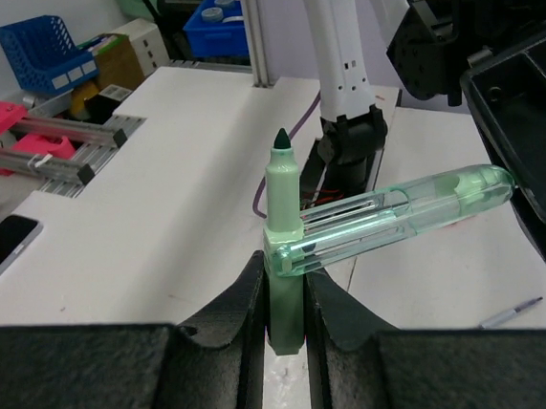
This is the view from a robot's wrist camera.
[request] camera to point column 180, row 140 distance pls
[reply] approximately 29.9 in
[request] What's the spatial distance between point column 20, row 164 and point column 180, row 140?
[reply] approximately 12.2 in
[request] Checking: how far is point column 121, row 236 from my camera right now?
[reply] approximately 24.0 in
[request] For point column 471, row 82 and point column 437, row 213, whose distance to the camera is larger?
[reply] point column 471, row 82
